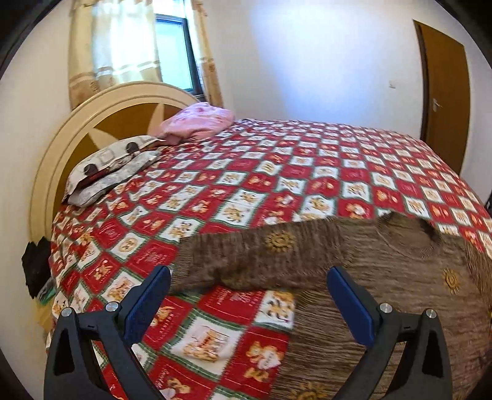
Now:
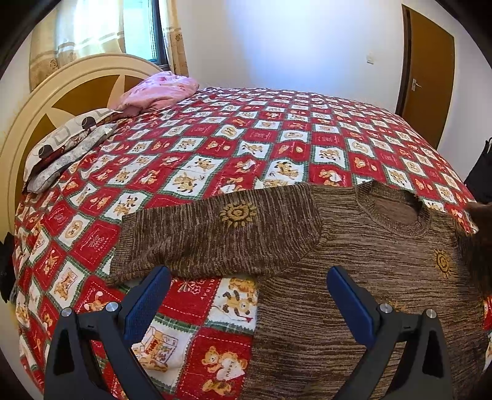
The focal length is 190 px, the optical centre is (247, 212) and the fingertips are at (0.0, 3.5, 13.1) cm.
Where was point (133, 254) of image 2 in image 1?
[192, 270]
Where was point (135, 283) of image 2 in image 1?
[194, 292]
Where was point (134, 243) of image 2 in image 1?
[192, 261]
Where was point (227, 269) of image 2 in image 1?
[272, 283]
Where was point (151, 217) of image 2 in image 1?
[206, 241]
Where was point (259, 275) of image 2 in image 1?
[296, 288]
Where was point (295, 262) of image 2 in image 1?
[324, 279]
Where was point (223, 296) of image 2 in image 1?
[268, 304]
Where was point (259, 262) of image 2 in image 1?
[297, 278]
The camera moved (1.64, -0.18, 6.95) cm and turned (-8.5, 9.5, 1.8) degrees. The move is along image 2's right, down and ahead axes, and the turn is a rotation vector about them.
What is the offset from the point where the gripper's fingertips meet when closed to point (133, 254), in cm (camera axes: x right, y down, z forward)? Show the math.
In image 1: (192, 270)
Lens distortion: too large to triangulate
Depth by eye ~ 22.9 cm
Right of the camera ~ -16.1 cm
Down from the camera ~ 6.0 cm
Offset = (right, down, depth) - fingertips = (-16.1, 6.0, 22.9) - (0.0, 3.5, 13.1) = (-16.1, 2.5, 9.8) cm
Is that point where the fingertips would close? no
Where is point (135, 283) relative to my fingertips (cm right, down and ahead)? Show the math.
In image 1: (194, 292)
Lens distortion: too large to triangulate
Depth by eye ~ 19.7 cm
Right of the camera ~ -14.1 cm
Down from the camera ~ 9.0 cm
Offset = (right, down, depth) - fingertips = (-14.1, 9.0, 19.7) - (0.0, 3.5, 13.1) = (-14.1, 5.5, 6.6) cm
Is that point where the fingertips would close? no
